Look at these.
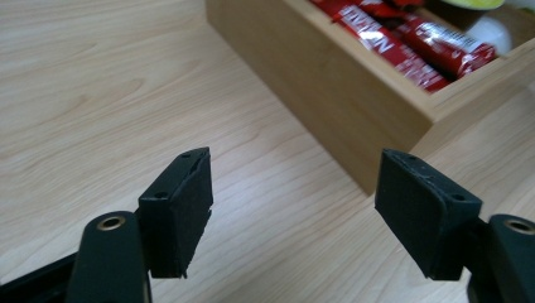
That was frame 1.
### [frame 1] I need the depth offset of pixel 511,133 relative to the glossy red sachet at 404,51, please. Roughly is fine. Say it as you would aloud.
Eight centimetres

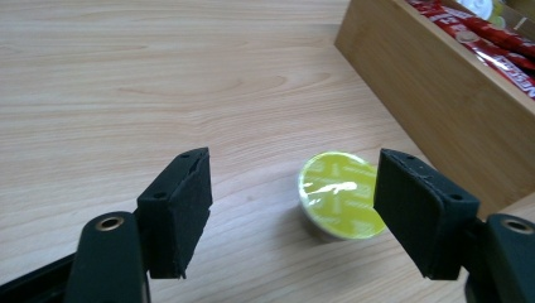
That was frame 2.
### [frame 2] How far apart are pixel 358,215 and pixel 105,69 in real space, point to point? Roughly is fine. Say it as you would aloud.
Twenty-two centimetres

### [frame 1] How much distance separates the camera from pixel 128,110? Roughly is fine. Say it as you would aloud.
Twenty centimetres

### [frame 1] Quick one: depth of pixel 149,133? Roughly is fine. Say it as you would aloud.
Nineteen centimetres

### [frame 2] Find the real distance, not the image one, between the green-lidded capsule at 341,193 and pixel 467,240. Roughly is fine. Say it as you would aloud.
Eight centimetres

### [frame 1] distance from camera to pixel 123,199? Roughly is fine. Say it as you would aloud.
Sixteen centimetres

